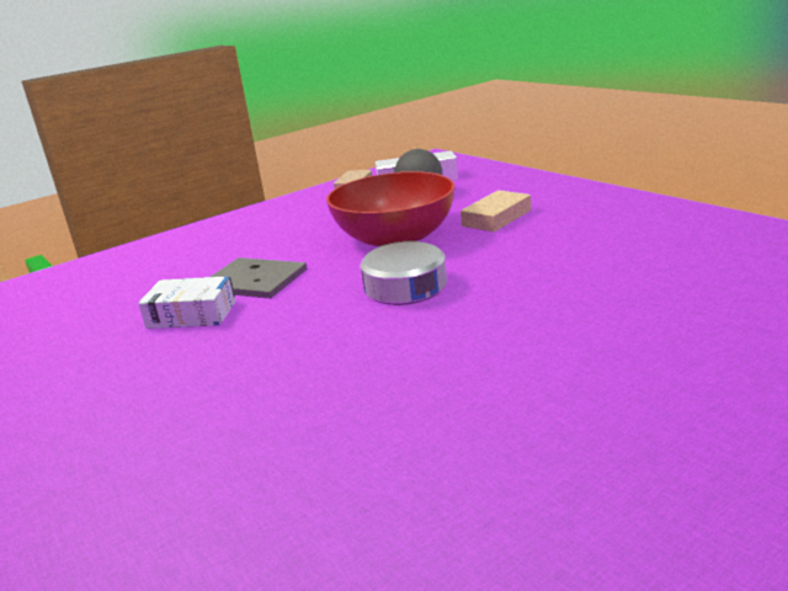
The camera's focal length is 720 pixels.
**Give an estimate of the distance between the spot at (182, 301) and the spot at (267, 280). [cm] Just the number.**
10.4

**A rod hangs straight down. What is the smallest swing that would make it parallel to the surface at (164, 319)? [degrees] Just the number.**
0

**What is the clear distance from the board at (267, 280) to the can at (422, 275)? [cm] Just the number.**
8.8

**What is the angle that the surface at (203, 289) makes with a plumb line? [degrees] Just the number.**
90

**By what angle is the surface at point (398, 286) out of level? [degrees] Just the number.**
90

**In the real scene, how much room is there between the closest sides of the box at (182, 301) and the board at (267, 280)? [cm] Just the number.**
1.3

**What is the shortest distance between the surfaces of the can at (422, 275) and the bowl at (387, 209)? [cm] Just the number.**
3.5

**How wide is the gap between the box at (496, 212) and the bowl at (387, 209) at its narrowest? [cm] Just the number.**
1.7

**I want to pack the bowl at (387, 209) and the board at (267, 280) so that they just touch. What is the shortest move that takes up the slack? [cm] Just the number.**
5.9

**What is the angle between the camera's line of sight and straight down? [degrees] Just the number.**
65

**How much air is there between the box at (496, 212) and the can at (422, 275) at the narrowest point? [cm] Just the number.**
12.5

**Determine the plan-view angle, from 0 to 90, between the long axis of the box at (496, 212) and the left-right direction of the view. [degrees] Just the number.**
49

